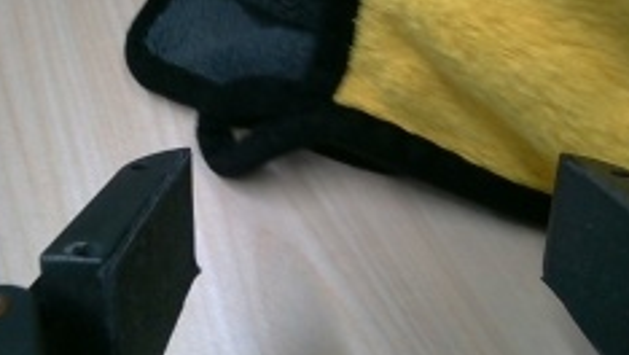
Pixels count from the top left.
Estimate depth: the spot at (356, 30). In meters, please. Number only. 0.138
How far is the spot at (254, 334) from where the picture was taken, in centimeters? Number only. 13.8
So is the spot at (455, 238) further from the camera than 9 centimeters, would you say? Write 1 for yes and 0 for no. 1
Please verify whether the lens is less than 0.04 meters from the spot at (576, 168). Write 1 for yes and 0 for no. 0
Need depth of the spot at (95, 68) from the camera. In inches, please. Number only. 7.4
